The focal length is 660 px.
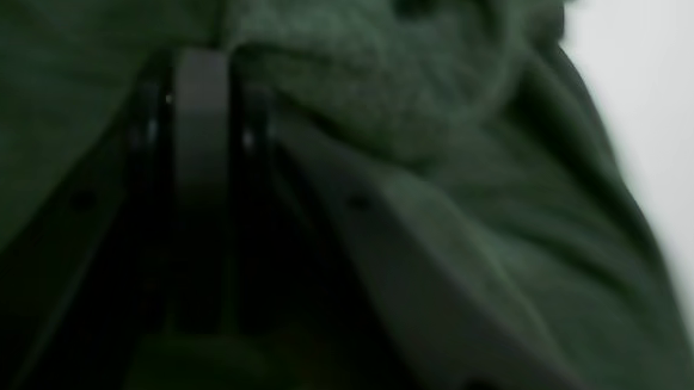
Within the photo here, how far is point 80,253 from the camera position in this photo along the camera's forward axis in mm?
70

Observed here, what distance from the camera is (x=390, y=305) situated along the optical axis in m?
0.069

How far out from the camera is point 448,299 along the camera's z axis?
0.070 metres

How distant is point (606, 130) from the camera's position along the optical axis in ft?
0.729

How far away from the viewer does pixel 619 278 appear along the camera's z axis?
0.212m

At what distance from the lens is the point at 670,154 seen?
0.234m

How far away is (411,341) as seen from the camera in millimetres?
65

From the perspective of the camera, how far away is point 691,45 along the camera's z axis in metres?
0.231

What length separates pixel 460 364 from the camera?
63mm
